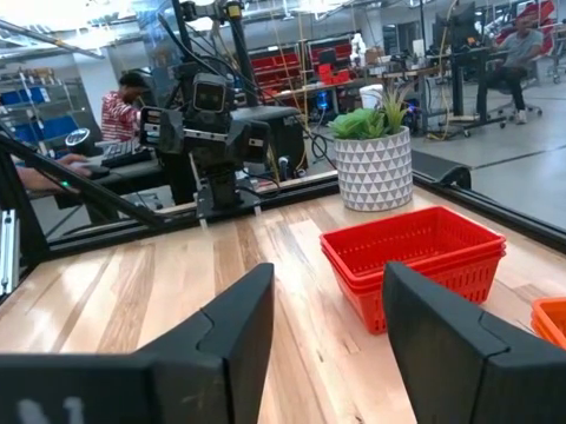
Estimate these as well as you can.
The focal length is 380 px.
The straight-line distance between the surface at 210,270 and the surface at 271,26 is three hundred ninety-two centimetres.
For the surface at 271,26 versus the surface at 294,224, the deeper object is the surface at 271,26.
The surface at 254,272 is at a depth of ten centimetres.
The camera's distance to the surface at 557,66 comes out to four hundred forty-six centimetres.
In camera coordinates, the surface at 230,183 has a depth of seventy-six centimetres.
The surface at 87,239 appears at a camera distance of seventy-six centimetres.
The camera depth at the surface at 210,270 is fifty-seven centimetres.
